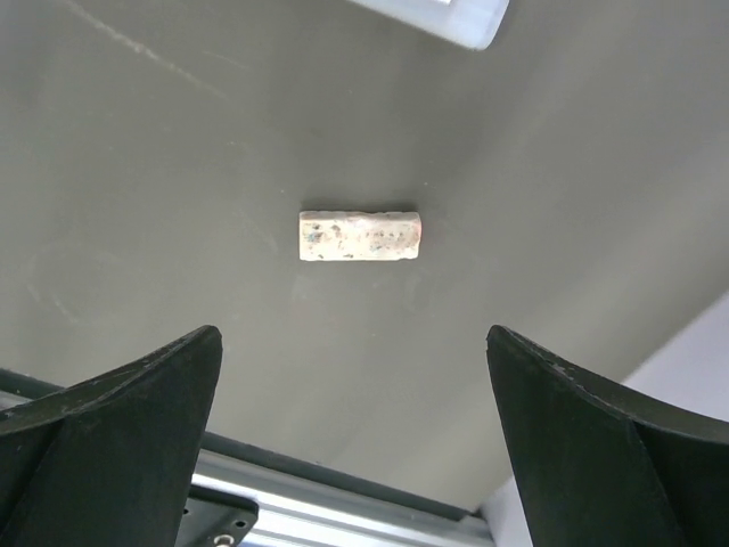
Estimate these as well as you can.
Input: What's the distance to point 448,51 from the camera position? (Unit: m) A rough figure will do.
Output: Around 0.17m.
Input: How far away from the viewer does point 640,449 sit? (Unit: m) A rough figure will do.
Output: Around 0.07m.
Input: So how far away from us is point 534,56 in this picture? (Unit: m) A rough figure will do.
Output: Around 0.18m.
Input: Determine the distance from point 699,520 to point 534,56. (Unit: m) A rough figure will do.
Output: Around 0.17m.
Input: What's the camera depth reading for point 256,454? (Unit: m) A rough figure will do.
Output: Around 0.29m.
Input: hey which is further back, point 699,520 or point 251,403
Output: Point 251,403.
